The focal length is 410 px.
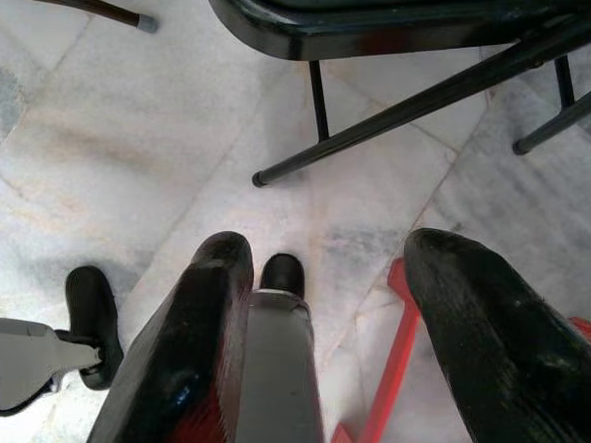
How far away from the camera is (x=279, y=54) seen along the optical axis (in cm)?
26.3

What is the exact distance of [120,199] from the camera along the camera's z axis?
0.654m

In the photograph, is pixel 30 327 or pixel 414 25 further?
pixel 30 327

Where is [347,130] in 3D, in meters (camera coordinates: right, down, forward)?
(0.058, -0.101, 0.449)

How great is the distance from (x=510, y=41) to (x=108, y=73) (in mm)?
614

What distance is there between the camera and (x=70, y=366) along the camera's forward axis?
1.670 feet

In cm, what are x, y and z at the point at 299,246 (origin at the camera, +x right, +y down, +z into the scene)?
(0.6, 4.1, 65.6)

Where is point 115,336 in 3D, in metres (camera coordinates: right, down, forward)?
(-0.289, 0.185, 0.641)

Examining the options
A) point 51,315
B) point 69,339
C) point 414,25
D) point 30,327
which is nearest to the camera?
point 414,25

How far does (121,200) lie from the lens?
2.144 feet

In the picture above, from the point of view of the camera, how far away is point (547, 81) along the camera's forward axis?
26.34 inches

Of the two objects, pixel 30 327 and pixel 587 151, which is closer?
pixel 30 327

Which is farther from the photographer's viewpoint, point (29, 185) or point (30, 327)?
point (29, 185)

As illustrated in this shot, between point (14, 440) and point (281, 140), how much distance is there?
64.7 cm

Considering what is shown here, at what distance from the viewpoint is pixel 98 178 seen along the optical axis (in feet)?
2.146

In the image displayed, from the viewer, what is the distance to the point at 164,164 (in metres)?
0.656

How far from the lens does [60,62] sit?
0.661 metres

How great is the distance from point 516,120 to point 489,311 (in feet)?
2.332

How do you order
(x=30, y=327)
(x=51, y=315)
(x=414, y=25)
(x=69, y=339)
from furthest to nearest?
1. (x=51, y=315)
2. (x=69, y=339)
3. (x=30, y=327)
4. (x=414, y=25)

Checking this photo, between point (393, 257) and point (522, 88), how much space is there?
35.3 cm

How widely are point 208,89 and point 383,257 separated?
398mm

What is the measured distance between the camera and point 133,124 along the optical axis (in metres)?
0.658

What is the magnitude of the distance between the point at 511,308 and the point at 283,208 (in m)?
0.596
